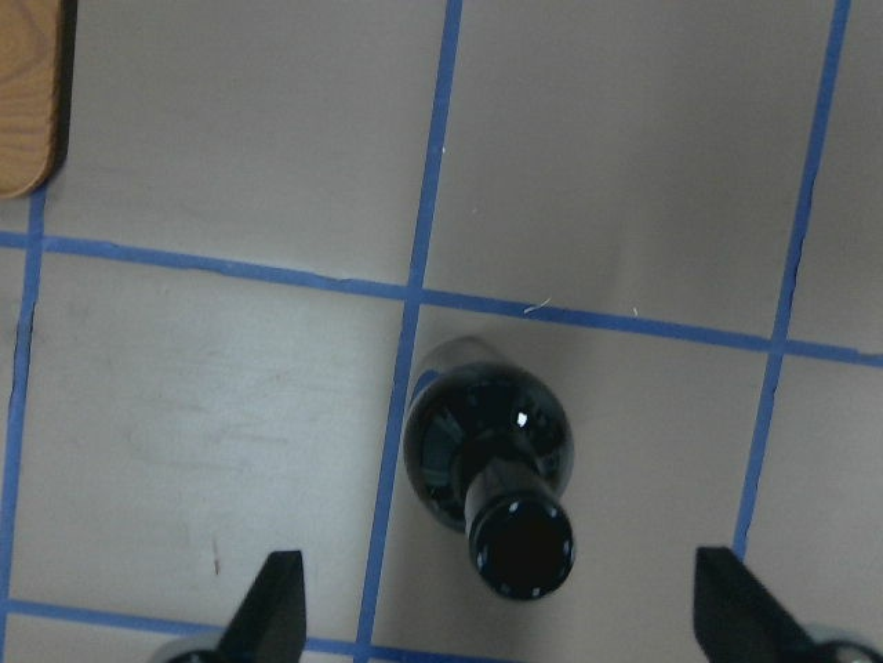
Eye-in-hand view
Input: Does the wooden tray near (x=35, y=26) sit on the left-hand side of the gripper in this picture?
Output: yes
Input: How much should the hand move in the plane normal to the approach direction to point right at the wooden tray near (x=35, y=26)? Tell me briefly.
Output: Go 26.4 cm to the left and 22.1 cm up.
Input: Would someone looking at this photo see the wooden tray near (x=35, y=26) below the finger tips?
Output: No.
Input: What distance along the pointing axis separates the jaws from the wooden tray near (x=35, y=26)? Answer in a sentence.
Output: The wooden tray near (x=35, y=26) lies ahead of the gripper tips, along the gripper axis, by 25.3 cm.
